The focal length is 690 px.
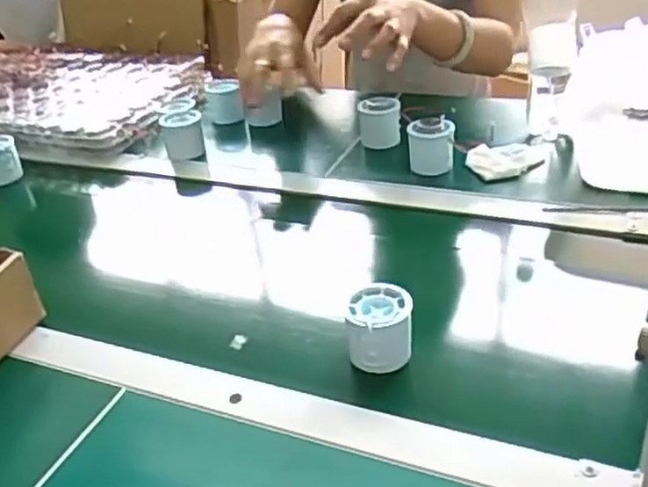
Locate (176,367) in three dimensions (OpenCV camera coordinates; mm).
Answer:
(-126, 105, 590)

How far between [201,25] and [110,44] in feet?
0.633

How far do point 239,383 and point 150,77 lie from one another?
0.741 meters

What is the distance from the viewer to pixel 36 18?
176.4cm

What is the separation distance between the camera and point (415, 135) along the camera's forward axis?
2.763ft

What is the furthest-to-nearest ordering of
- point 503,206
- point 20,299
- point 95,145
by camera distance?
point 95,145 → point 503,206 → point 20,299

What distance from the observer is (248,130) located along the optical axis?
3.502ft

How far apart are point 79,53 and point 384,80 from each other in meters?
0.571

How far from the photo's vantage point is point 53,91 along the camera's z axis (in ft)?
3.818

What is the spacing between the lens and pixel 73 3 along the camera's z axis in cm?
136.3

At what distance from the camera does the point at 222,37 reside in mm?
1265

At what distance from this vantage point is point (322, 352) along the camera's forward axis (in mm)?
599

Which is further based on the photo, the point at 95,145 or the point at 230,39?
the point at 230,39

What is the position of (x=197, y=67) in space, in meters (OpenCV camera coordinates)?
(-0.217, -0.302, 1.189)

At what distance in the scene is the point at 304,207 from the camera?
40.52 inches

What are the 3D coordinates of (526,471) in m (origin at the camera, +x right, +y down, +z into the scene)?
(0.136, 0.153, 0.464)

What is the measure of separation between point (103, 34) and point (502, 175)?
0.857 meters

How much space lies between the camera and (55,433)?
1.960 ft

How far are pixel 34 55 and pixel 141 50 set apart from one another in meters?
0.204

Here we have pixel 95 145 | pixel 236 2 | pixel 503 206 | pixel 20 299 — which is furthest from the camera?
pixel 236 2

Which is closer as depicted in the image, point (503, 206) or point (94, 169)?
point (503, 206)

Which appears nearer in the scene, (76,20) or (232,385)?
(232,385)

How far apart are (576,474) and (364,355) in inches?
6.97
